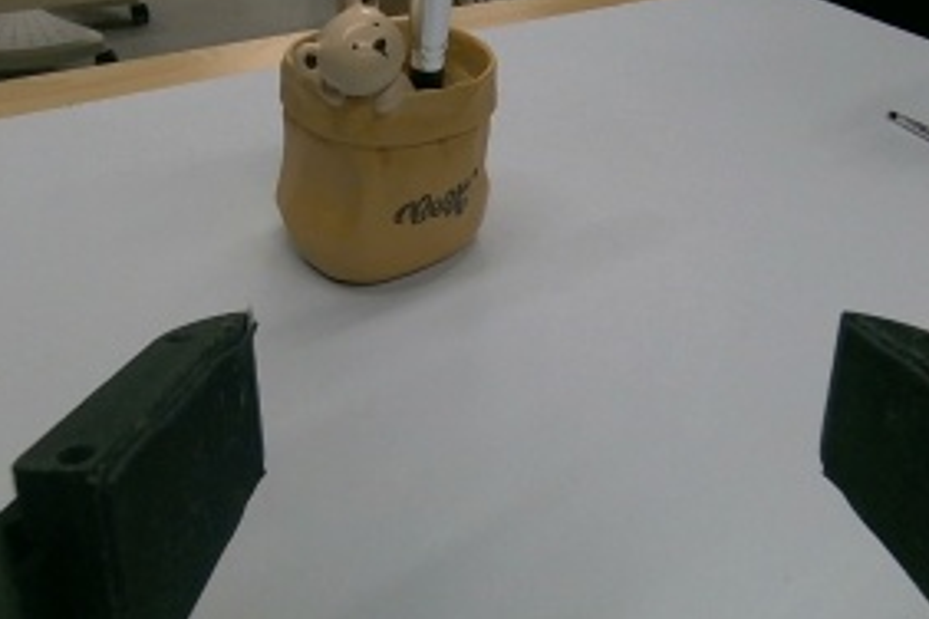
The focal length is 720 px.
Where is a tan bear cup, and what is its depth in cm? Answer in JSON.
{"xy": [383, 172], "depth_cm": 25.0}
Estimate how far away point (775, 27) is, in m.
0.56
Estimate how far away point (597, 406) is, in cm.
24.3
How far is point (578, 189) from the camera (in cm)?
34.9
